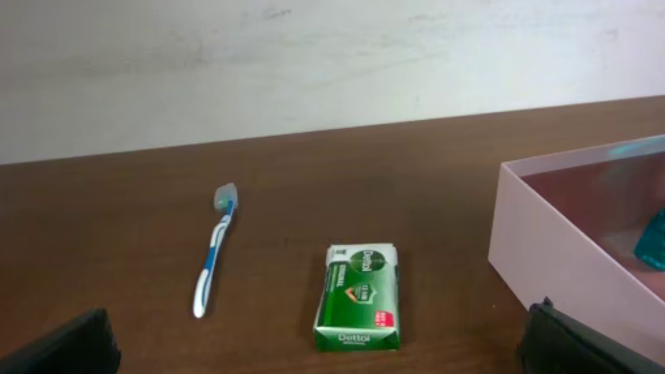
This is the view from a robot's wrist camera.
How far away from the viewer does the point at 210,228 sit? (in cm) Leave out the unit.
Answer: 43.2
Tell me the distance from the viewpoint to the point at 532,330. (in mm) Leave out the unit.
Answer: 93
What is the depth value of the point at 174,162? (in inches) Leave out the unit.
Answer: 22.8
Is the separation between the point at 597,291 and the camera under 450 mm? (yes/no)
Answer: Yes.
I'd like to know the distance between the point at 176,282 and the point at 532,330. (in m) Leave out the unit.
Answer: 0.332
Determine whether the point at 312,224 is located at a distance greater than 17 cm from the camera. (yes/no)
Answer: Yes.
